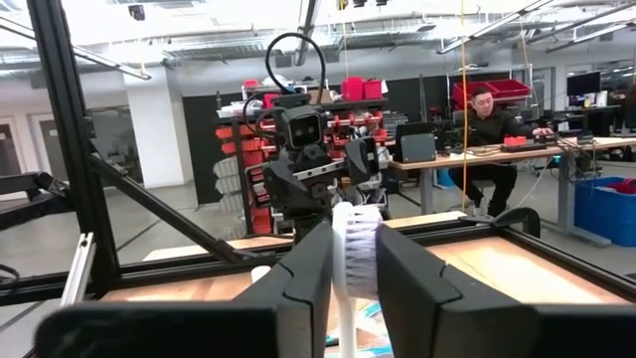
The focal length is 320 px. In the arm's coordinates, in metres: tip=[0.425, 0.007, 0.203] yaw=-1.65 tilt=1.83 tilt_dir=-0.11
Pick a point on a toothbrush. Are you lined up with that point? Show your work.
Toothbrush: pixel (355, 253)
Going straight down, the gripper lands at: (351, 234)
Error right in the picture ≈ -0.001 m
Error up in the picture ≈ -0.013 m
Picture right, in the arm's axes = (cos(yaw), sin(yaw)) = (cos(-1.65), sin(-1.65)) = (-0.079, -0.997)
Picture up, in the arm's axes = (-sin(yaw), cos(yaw)) = (0.997, -0.079)
Move = error right * picture right + error up * picture up = -0.001 * (-0.079, -0.997) + (-0.013) * (0.997, -0.079) = (-0.013, 0.002) m
New position = tip + move = (0.425, 0.007) + (-0.013, 0.002) = (0.412, 0.009) m
Length of the move = sqrt((-0.013)^2 + 0.002^2) = 0.013 m
Lined up (within 0.02 m)? 0.013 < 0.02, so yes
